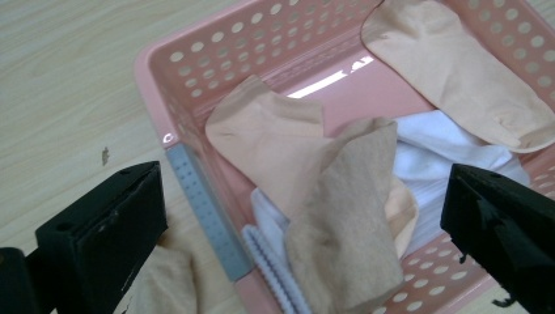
What is the Euclidean distance between the pink basket near (198,72) and pixel (274,117)? Use a full sentence.

The pink basket near (198,72) and pixel (274,117) sit about 0.071 metres from each other.

How far is pixel (272,224) from where the picture was taken? Use a full sentence.

The image puts pixel (272,224) at a depth of 0.198 metres.

How far off is pixel (453,25) from pixel (224,110)? Use a full sentence.

The vector from pixel (224,110) to pixel (453,25) has a length of 0.232 metres.

What distance is the pink basket near (198,72) from the camera at? Use a full sentence.

The pink basket near (198,72) lies at roughly 0.212 metres from the camera.

